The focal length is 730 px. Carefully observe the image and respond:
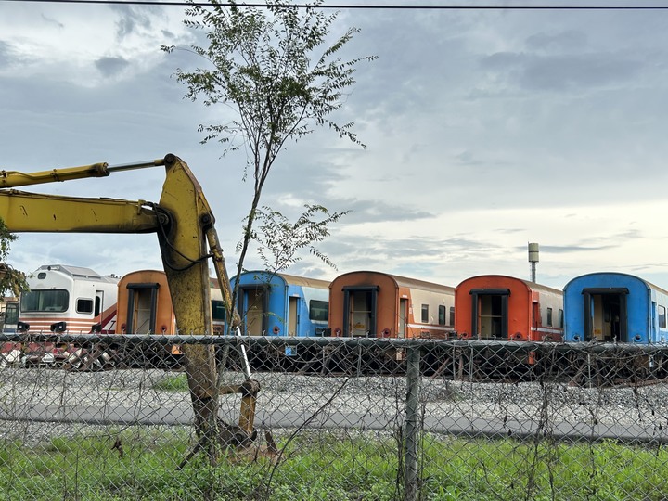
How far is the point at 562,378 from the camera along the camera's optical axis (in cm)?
482

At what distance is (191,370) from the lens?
6438 mm

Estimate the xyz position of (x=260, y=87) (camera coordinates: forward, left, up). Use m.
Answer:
(13.77, 1.39, 3.06)

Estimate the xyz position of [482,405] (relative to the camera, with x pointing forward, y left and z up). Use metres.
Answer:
(10.70, -2.17, -2.27)

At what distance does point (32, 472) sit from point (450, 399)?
3.90 metres

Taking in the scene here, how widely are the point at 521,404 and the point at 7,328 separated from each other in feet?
80.4

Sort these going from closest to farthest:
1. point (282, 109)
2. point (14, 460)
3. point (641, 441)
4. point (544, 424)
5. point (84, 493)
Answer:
point (544, 424), point (84, 493), point (14, 460), point (641, 441), point (282, 109)

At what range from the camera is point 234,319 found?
7.52 metres

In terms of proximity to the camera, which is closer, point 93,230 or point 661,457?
point 661,457

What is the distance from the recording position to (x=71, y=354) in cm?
523

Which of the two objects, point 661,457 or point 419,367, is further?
point 661,457

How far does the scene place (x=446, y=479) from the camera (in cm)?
597

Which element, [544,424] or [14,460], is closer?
[544,424]

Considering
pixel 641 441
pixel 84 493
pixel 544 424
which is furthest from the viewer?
pixel 641 441

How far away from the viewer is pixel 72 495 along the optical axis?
17.3 feet

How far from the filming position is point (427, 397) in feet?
16.9

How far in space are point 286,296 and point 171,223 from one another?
15.7m

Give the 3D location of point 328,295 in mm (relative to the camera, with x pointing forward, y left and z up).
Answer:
(25484, 177, -1564)

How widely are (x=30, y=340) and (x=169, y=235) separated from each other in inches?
120

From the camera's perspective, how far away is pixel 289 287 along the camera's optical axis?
78.1 feet

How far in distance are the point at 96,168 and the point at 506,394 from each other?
605 cm

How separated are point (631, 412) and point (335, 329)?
1326cm

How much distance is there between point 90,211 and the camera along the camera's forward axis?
28.9ft
